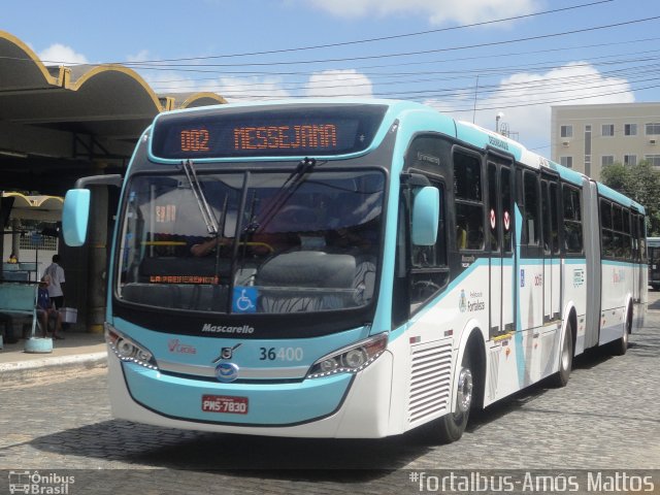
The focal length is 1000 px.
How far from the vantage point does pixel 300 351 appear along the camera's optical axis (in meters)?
7.38

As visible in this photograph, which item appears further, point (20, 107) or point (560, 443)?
point (20, 107)

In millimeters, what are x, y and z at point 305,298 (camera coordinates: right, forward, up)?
(-181, 7453, -381)

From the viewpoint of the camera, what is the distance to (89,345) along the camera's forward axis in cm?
1759

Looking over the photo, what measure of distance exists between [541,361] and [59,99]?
372 inches

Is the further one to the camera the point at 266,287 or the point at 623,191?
the point at 623,191

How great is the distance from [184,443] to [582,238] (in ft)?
26.3

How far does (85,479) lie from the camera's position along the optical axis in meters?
7.32

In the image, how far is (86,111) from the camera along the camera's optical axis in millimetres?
18047

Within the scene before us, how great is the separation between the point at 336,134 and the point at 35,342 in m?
9.62

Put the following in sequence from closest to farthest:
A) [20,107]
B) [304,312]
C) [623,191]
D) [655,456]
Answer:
[304,312] → [655,456] → [20,107] → [623,191]

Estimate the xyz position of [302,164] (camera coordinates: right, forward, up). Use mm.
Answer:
(-213, 7762, 646)

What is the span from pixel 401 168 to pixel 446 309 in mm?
1482

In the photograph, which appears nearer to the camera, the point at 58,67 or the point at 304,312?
the point at 304,312

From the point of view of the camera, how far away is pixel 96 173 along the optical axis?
20578mm

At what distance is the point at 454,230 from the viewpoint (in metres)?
8.98

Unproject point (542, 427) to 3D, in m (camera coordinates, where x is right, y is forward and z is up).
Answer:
(2.21, 10.36, -1.87)

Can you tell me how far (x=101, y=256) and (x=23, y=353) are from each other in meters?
5.16

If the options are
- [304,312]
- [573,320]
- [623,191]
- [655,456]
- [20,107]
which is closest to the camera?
[304,312]

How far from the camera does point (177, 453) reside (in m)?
8.54

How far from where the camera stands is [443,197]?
877 centimetres

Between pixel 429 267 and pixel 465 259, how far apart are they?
1010mm

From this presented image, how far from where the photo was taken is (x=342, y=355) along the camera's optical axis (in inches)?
289
